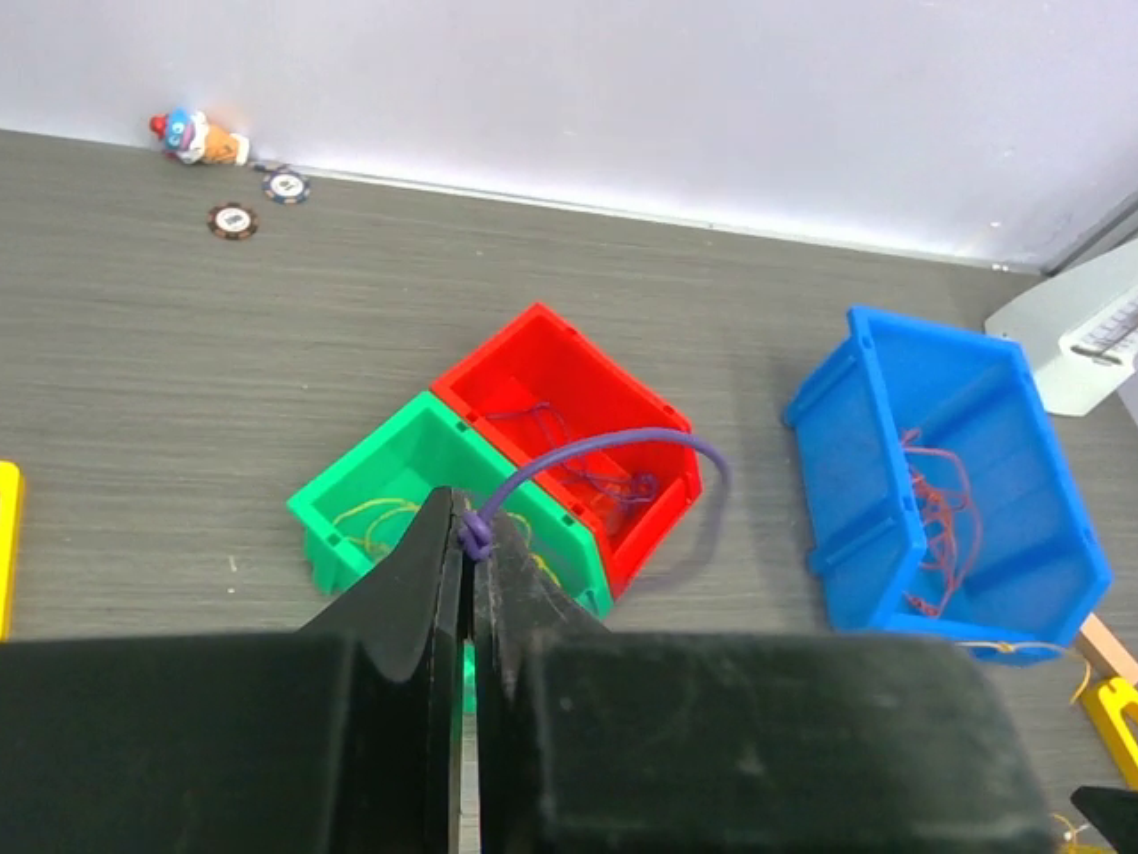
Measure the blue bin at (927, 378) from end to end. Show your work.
Actual span: about 23.8 cm
Edges: (916, 321), (973, 640)
Span in the image = sqrt((973 - 916)^2 + (640 - 321)^2) = 324 px
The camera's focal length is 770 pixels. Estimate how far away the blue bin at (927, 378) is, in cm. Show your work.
Distance from the camera = focal length * actual span / span in the image = 770 * 23.8 / 324 = 56.6 cm
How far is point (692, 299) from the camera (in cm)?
71.3
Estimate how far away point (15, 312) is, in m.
0.544
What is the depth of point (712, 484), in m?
0.607
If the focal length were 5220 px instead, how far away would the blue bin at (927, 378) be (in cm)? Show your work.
Distance from the camera = focal length * actual span / span in the image = 5220 * 23.8 / 324 = 383.4 cm
